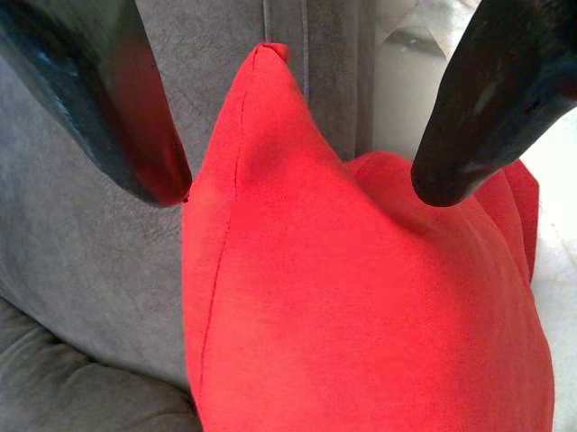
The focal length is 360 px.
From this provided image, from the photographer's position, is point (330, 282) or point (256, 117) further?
point (256, 117)

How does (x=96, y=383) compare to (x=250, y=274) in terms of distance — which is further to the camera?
(x=96, y=383)

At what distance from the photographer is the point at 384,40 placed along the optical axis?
0.591m

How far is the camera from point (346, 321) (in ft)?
0.310

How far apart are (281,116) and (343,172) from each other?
0.098 ft

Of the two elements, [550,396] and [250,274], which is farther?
[550,396]

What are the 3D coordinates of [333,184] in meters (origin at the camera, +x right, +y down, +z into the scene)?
(0.012, -0.009, 0.105)

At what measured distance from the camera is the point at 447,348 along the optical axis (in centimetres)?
9.3

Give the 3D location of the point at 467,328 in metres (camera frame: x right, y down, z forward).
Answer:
(0.048, 0.031, 0.097)

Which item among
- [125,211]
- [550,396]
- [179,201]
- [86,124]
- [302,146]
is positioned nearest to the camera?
[86,124]

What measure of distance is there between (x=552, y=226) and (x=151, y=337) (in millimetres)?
534

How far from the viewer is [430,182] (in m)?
0.091

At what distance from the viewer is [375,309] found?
0.310 ft

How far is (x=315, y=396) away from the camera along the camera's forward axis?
0.298 feet

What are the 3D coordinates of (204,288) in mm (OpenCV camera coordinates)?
(-27, 22, 109)

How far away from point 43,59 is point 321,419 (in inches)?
3.73

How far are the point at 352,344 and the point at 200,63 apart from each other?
0.702 ft

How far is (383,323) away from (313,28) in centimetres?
25.4

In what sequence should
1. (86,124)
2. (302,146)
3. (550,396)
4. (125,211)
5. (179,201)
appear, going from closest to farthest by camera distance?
(86,124) → (179,201) → (302,146) → (550,396) → (125,211)

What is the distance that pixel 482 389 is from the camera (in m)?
0.096

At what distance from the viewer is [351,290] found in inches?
3.79

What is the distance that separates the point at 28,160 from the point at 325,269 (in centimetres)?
33.6

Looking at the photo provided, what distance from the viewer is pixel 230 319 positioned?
0.339ft
